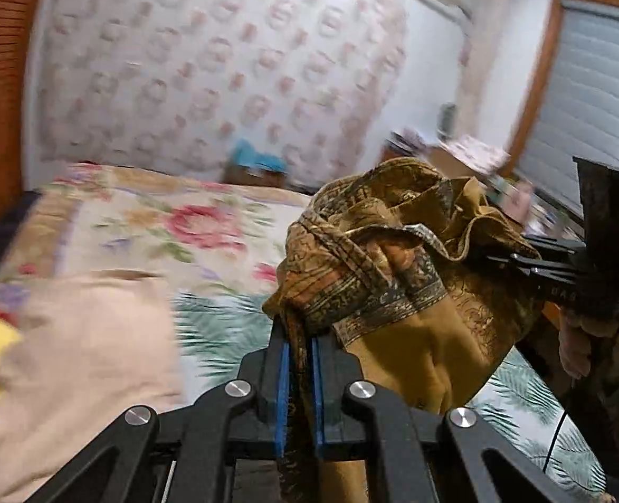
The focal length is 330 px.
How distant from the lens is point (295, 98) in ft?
6.068

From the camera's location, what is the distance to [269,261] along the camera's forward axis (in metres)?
0.974

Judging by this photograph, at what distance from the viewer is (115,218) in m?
0.869

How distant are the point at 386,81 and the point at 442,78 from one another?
1.700ft

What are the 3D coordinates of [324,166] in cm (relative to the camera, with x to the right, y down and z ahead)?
(10.0, -57.0, 214.7)

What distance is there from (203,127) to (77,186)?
1.016 metres

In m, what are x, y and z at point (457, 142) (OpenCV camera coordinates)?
(0.988, -0.717, 1.929)

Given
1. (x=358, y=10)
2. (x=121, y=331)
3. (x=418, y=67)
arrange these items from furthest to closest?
(x=418, y=67) > (x=358, y=10) > (x=121, y=331)

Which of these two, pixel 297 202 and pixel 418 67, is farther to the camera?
pixel 418 67

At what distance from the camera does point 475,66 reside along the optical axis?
1777mm

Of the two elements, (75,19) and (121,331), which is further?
(75,19)

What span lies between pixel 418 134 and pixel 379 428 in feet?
7.333

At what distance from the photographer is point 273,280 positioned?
89.9 cm

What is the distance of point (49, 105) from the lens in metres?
1.287

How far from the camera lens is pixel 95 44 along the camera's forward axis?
1224 mm

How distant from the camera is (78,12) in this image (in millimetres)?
1061

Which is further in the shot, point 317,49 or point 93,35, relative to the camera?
point 317,49

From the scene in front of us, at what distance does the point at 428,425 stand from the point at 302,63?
2044 millimetres

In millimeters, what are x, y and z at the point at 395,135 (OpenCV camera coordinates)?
(618, -823, 2181)

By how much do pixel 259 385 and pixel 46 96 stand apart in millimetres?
2098

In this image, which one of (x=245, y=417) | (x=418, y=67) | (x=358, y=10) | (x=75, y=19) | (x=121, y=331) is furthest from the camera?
(x=418, y=67)

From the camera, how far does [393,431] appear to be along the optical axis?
0.201ft

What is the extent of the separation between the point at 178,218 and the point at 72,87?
48.91 inches
